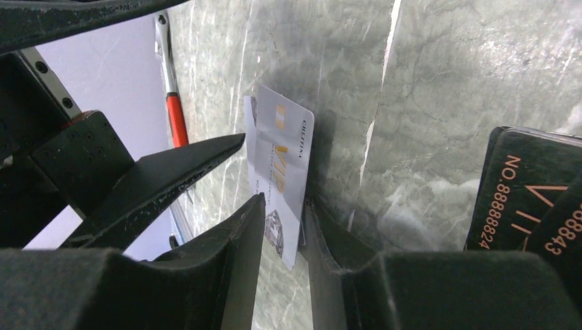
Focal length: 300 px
From the camera's point of view, which is nearer: the surface at [93, 190] or the surface at [499, 93]? -> the surface at [499, 93]
From the camera's point of view, which is nearer: the surface at [535, 51] or the surface at [149, 282]? -> the surface at [149, 282]
From the camera's point of view, which is nearer: the surface at [319, 151] or the surface at [505, 141]? -> the surface at [505, 141]
Along the viewing direction, how far away is the surface at [100, 108]? A rough figure will do. -> 528 mm
